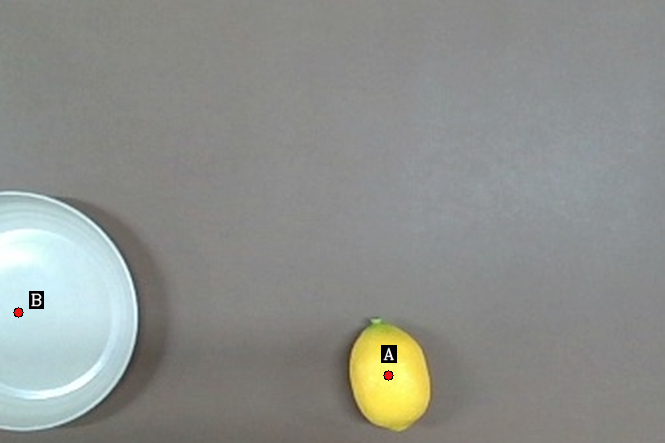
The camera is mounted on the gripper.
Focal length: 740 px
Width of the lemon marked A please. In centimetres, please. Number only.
6.6

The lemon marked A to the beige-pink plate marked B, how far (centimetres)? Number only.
32.2

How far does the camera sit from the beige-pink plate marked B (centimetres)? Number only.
62.3

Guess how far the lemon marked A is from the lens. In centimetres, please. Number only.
57.9

